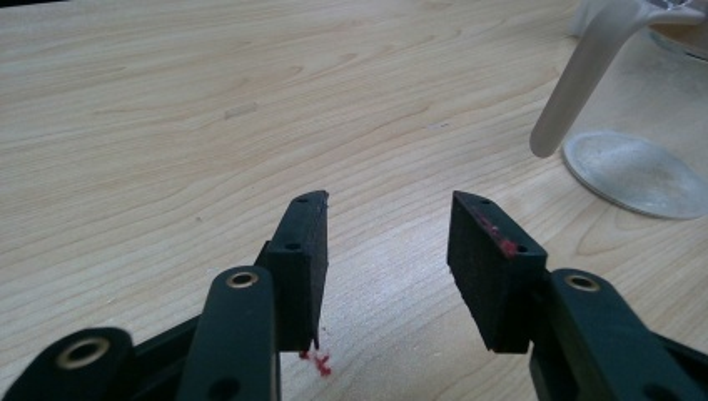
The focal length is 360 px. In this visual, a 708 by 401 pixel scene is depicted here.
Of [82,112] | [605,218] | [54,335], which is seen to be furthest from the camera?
[82,112]

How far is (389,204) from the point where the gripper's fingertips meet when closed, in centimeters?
6.7

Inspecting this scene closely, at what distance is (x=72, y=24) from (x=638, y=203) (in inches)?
17.63

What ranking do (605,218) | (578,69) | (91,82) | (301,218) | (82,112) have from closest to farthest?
(301,218)
(578,69)
(605,218)
(82,112)
(91,82)

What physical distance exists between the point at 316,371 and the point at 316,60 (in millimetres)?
237

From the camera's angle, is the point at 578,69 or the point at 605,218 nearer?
the point at 578,69

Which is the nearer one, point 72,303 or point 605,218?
point 72,303

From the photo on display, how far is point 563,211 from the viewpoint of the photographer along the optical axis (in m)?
0.181

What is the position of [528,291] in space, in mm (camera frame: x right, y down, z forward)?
(35, 18, 72)

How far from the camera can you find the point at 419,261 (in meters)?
0.157

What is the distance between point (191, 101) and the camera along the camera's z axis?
0.788ft

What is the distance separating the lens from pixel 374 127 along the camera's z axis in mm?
226

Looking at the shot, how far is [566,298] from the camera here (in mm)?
61

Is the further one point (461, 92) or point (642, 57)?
point (461, 92)

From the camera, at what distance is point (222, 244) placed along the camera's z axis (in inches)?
6.25

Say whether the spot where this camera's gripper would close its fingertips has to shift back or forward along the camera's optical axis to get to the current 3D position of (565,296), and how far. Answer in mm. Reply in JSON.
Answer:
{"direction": "back", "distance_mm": 51}

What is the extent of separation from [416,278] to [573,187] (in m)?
0.108

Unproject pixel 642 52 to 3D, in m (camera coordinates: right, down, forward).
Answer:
(0.124, -0.064, 0.156)

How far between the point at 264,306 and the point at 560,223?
0.531ft

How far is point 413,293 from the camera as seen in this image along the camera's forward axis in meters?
0.146

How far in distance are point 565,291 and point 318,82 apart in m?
0.233

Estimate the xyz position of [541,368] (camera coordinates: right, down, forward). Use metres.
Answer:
(0.035, 0.031, 0.066)

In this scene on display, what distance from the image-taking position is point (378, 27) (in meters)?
0.341

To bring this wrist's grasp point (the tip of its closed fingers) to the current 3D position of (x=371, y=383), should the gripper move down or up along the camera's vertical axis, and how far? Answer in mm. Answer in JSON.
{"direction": "down", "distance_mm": 54}

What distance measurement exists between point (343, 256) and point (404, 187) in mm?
54

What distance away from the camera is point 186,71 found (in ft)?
0.879

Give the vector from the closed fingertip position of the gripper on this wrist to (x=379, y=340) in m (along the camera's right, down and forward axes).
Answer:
(0.000, 0.043, 0.018)
